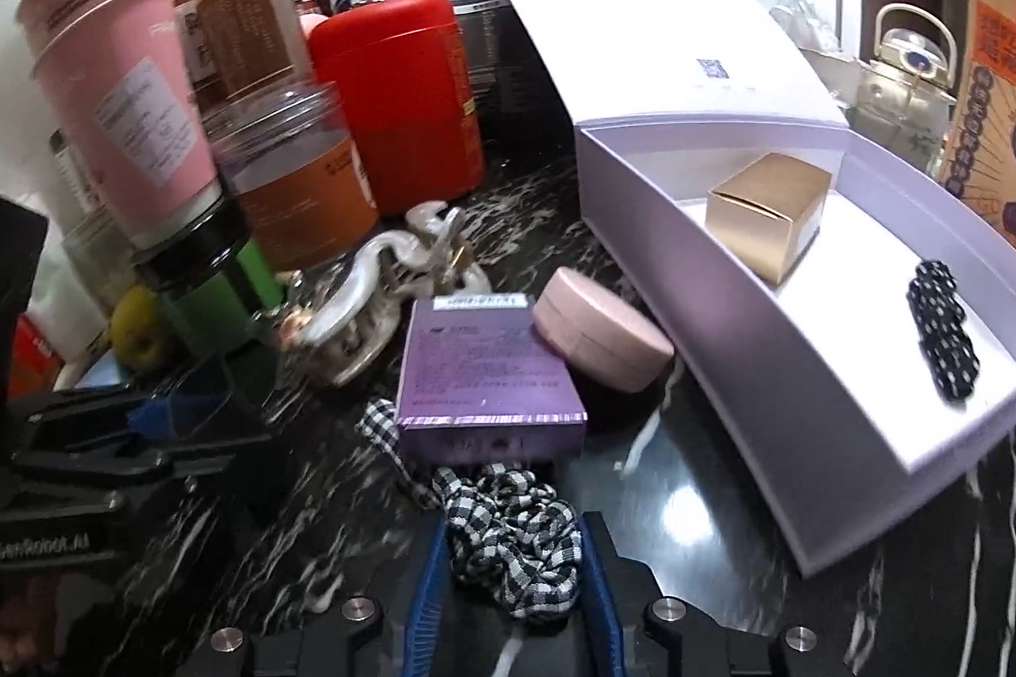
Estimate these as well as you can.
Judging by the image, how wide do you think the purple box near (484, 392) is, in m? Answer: 0.050
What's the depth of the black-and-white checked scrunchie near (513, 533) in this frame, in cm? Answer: 11.8
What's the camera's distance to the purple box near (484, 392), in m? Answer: 0.126
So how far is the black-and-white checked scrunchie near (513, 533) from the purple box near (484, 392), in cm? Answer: 4.0
